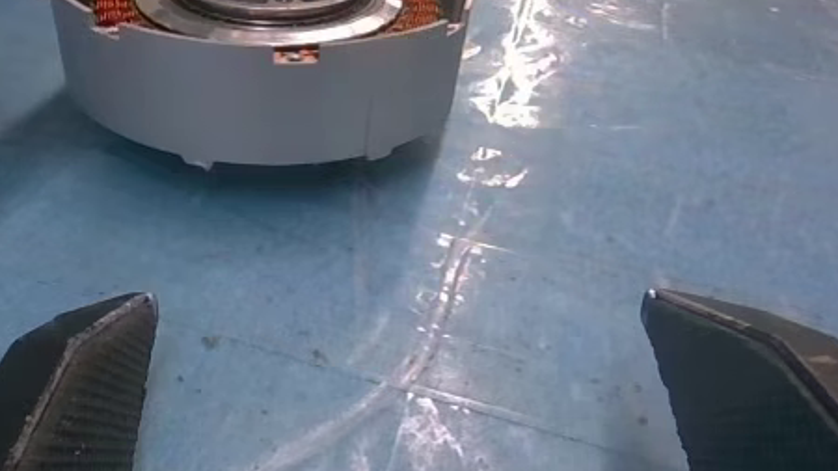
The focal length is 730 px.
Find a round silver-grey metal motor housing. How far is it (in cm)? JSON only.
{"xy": [231, 80], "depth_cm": 12.8}
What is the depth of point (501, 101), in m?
0.18
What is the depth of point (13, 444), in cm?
6.4
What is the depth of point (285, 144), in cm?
13.7
